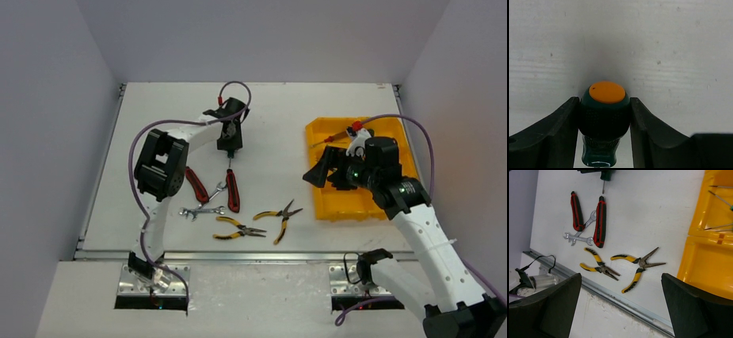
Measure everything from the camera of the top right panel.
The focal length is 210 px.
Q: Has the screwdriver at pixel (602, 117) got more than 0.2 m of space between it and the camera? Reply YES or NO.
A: NO.
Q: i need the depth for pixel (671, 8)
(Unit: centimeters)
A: 13.6 cm from the camera.
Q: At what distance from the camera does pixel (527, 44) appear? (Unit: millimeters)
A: Approximately 136 mm.
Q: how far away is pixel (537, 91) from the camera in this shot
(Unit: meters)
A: Pixel (537, 91) sits about 0.150 m away.
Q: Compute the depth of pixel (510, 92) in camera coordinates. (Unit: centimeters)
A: That's 14.8 cm.
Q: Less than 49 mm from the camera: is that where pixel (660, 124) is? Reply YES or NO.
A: NO.
